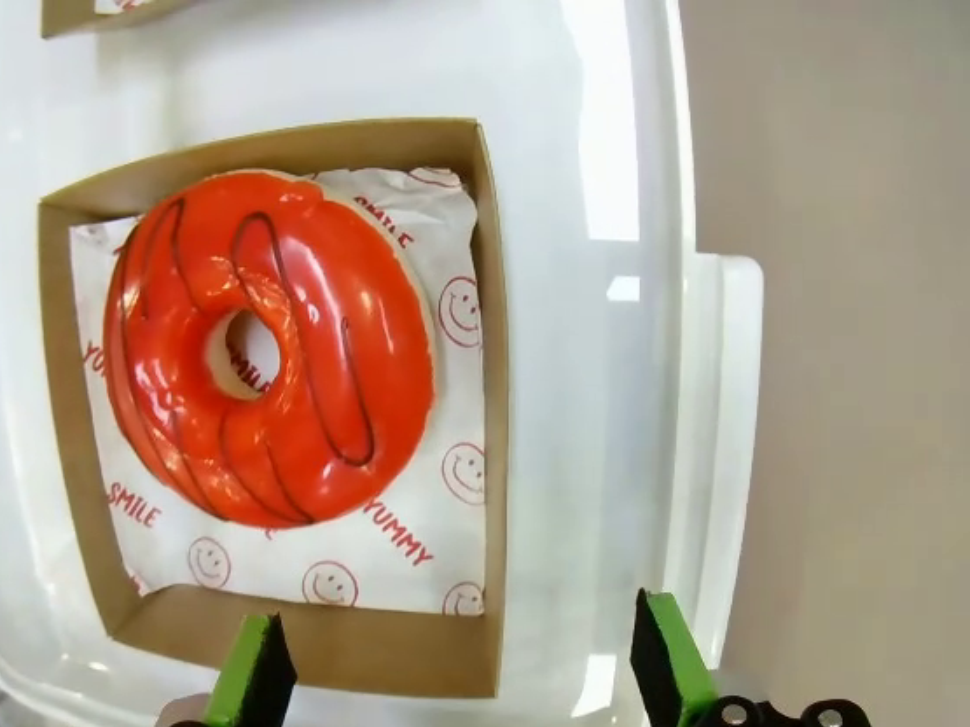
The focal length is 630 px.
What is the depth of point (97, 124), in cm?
17.8
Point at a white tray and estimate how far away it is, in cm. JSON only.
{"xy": [633, 331], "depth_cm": 15.1}
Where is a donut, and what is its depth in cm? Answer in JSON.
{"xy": [254, 240], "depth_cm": 13.4}
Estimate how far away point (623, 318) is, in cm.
15.2
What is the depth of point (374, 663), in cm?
17.5
